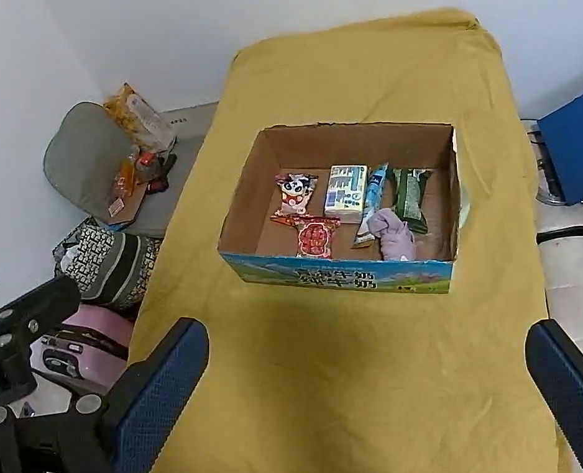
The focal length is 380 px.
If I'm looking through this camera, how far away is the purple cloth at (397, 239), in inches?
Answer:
Looks like 21.4 in.
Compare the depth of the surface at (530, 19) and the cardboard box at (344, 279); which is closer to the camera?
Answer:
That would be the cardboard box at (344, 279).
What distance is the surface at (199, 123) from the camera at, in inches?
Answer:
The depth is 53.1 in.
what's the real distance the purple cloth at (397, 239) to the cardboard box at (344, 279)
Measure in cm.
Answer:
approx 9.6 cm
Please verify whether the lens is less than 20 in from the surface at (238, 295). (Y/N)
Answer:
N
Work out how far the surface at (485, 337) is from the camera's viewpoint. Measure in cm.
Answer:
I'd estimate 47.4 cm.
